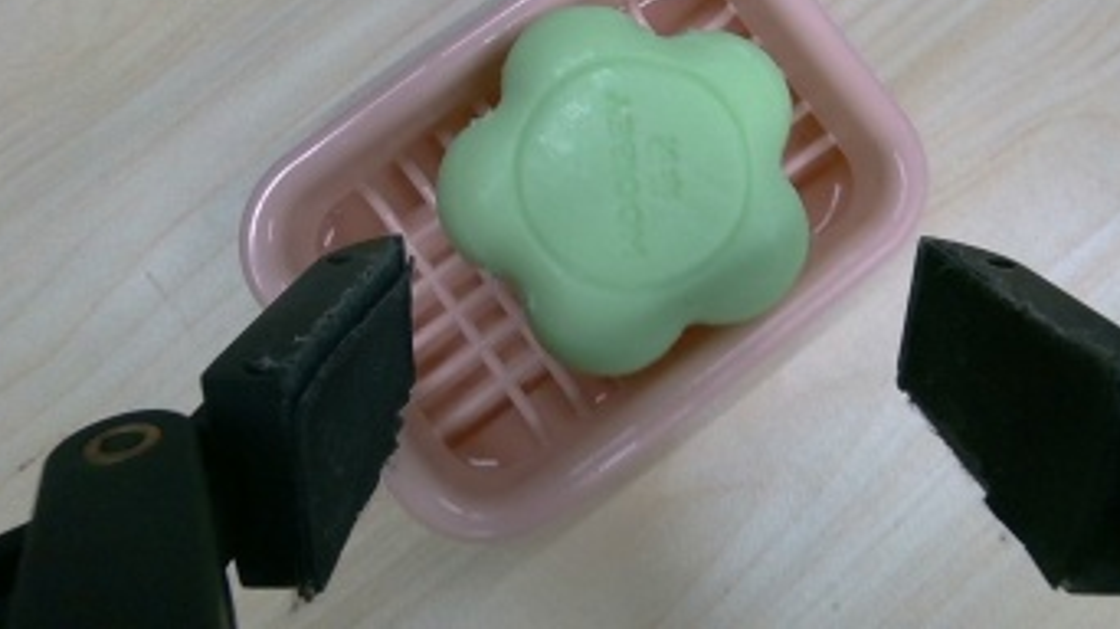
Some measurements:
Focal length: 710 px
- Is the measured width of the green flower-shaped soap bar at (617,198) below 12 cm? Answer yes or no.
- yes
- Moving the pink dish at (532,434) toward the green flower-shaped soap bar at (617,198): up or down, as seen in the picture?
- up
